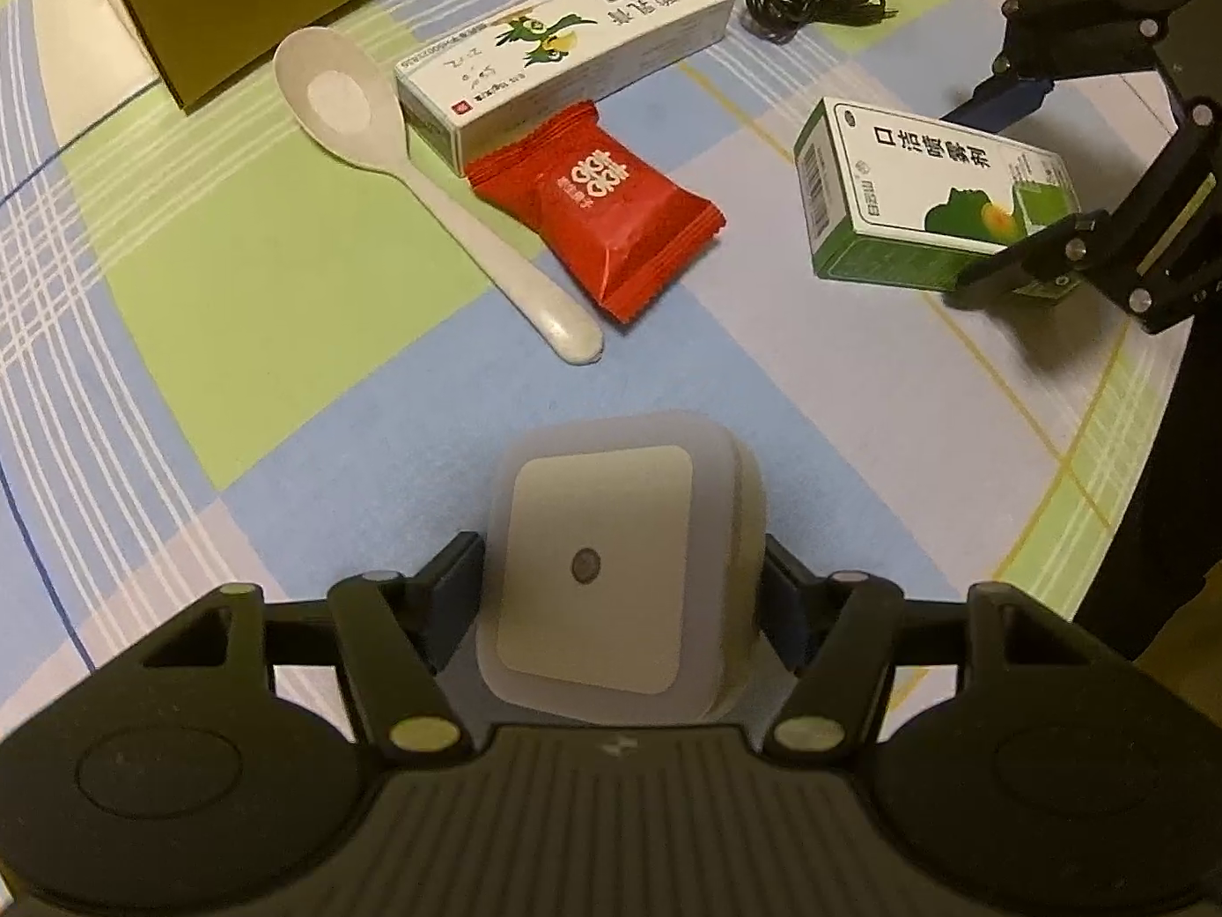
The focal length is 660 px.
1. Along the viewing direction, how far away is the green-and-white oral spray carton at pixel [909, 199] (m)? Format: JSON
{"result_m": 0.189}
2. Can the hand, opened 0.01 meters, get around the red snack packet at pixel [621, 223]? Format: JSON
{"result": false}
3. How far is the red snack packet at pixel [621, 223] from where the picture was taken (m)? Format: JSON
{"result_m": 0.178}
4. Based on this photo, what's the distance between the red snack packet at pixel [621, 223] and the cardboard box at pixel [591, 36] (m)? Format: JSON
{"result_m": 0.074}
